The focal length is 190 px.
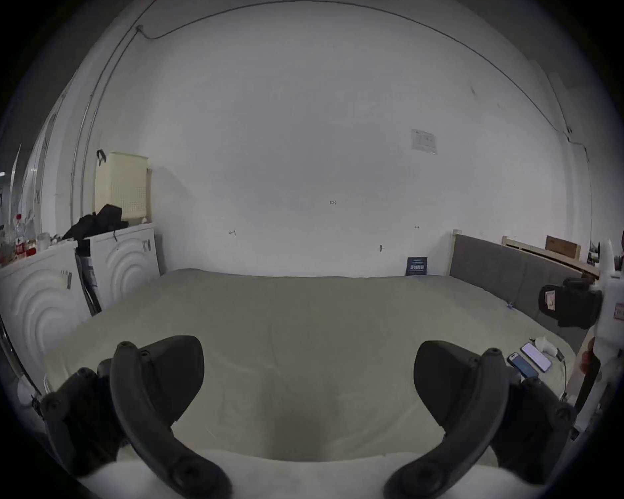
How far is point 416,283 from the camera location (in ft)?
3.419

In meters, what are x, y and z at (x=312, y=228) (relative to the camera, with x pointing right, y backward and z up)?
(0.006, -1.161, 0.130)

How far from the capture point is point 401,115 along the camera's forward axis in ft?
3.320

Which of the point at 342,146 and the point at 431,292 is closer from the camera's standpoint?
the point at 431,292

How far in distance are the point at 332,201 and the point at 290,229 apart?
31.5 cm

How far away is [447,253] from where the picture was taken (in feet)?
4.007

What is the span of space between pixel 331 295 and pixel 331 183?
0.664 metres

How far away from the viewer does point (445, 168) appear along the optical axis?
109.7 cm

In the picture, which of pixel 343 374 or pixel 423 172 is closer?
pixel 343 374

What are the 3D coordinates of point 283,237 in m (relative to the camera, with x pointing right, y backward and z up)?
(-0.180, -1.165, 0.077)

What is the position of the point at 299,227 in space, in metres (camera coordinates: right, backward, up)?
(-0.080, -1.157, 0.136)

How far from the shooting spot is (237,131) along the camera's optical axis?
3.305ft

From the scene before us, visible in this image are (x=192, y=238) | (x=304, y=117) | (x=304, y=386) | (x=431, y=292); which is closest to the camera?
(x=304, y=386)

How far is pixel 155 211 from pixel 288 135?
1128 mm

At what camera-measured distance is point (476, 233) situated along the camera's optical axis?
1.198 m

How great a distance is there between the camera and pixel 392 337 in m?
0.558

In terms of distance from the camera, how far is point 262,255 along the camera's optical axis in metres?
1.183

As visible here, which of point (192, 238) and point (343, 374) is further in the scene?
point (192, 238)

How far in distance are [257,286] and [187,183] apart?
0.875 m

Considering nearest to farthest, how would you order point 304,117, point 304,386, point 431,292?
point 304,386, point 431,292, point 304,117

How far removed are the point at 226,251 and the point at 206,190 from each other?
1.422 ft

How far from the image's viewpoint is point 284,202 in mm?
1122

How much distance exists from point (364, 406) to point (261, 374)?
262 millimetres
